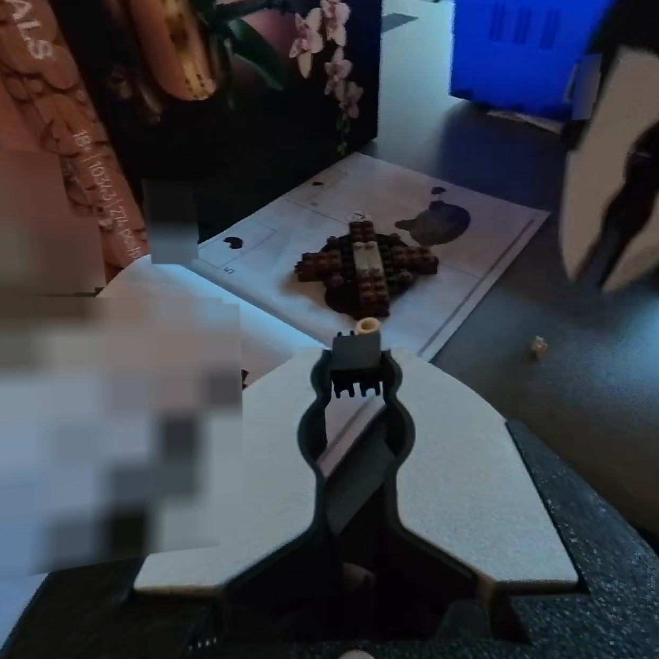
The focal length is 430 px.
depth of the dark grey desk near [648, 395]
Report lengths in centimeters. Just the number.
19.9

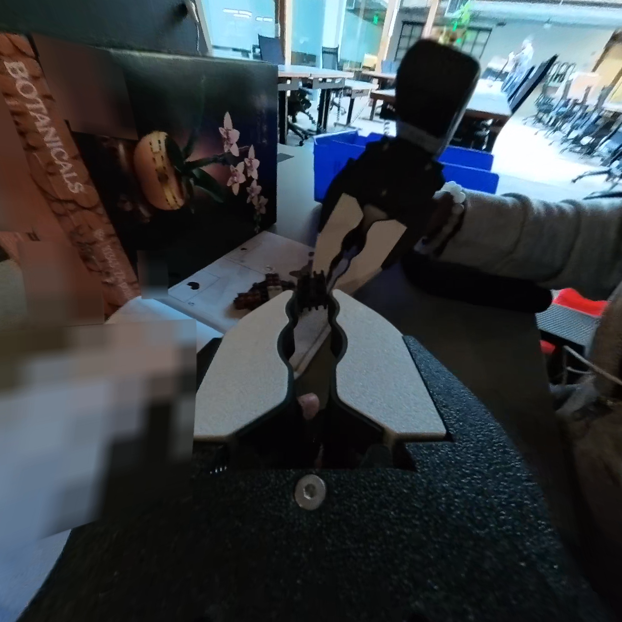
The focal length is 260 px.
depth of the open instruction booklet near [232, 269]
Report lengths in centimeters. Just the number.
32.3

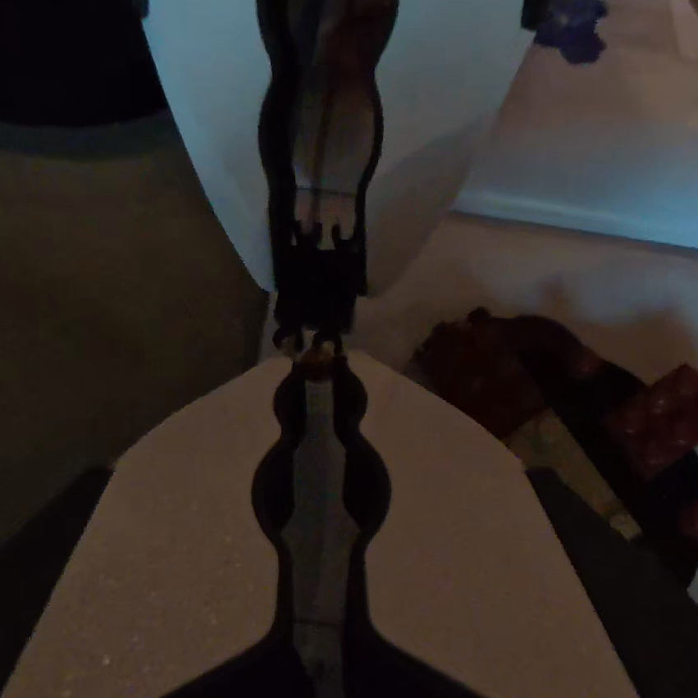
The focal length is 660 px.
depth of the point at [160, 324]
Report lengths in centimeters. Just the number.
15.4

